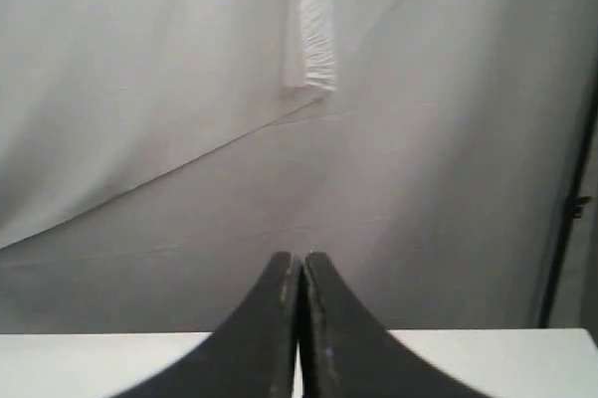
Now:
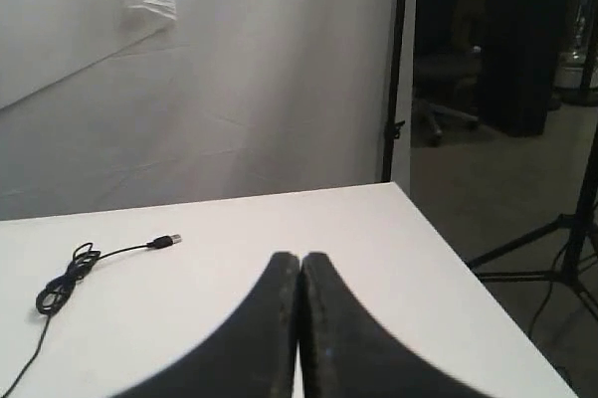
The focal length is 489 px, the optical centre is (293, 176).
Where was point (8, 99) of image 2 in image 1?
[173, 162]
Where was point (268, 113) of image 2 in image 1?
[423, 184]
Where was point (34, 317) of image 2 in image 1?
out of view
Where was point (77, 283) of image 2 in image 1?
out of view
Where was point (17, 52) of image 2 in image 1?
[183, 120]
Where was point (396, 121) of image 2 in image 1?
[580, 196]
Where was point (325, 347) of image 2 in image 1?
on the gripper
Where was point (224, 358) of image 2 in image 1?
on the gripper
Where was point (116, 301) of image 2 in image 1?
out of view
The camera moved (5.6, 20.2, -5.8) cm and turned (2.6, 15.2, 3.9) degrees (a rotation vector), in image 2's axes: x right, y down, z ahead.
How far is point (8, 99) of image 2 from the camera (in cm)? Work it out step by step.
Match in image 1: (173, 162)
Lens distortion: small
Without the rotation = (173, 162) rotated by (-2.6, -15.2, -3.9) degrees = (22, 198)
Shift in y = 198 - 99 = 99 px
Pixels from centre = 198 - 176 = 22 px
Depth = (focal length * move down - pixels from centre * move ahead) / shift = (489 * 20.2 - 22 * (-5.8)) / 99 = (9877.8 - (-127.6)) / 99 = 10005.4 / 99 = 101.1 cm
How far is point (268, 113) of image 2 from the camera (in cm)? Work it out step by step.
Match in image 1: (423, 184)
Lens distortion: small
Without the rotation = (423, 184) rotated by (-2.6, -15.2, -3.9) degrees = (291, 201)
Shift in y = 201 - 113 = 88 px
Pixels from centre = 201 - 176 = 25 px
Depth = (focal length * move down - pixels from centre * move ahead) / shift = (489 * 20.2 - 25 * (-5.8)) / 88 = (9877.8 - (-145)) / 88 = 10022.8 / 88 = 113.9 cm
